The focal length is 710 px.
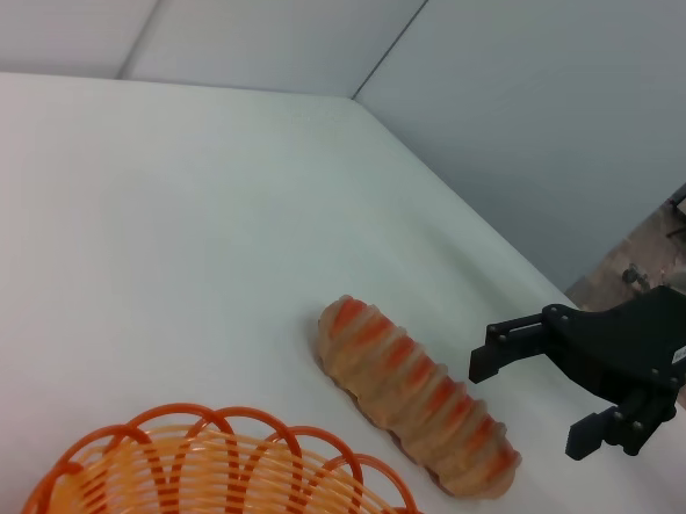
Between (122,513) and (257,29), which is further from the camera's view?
(257,29)

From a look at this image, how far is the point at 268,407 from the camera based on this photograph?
1.119 feet

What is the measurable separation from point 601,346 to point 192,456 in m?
0.219

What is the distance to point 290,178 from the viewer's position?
1.825ft

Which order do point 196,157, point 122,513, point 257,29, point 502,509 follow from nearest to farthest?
1. point 122,513
2. point 502,509
3. point 196,157
4. point 257,29

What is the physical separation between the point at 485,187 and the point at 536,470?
42.5 cm

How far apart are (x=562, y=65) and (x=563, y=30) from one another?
0.034m

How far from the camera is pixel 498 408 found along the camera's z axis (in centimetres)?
48.5

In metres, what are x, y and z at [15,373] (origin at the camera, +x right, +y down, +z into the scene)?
(-0.124, 0.044, 0.270)

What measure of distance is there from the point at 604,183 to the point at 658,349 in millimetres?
456

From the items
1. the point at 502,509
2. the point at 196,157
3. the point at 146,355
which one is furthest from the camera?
the point at 196,157

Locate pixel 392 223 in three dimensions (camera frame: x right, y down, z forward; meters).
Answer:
(0.044, -0.029, 0.618)

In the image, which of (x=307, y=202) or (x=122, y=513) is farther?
(x=307, y=202)

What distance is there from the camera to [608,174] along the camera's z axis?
77.6 centimetres

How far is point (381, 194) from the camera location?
656 millimetres

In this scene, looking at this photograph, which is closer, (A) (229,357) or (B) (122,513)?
(B) (122,513)

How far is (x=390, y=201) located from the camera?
2.143ft

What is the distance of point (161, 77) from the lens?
1.755ft

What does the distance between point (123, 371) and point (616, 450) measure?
0.409 m

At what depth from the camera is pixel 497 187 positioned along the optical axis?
32.04 inches

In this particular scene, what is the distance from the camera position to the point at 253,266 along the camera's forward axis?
16.82 inches

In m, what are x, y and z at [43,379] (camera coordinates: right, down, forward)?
(-0.116, 0.048, 0.274)

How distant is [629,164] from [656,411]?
0.487 m
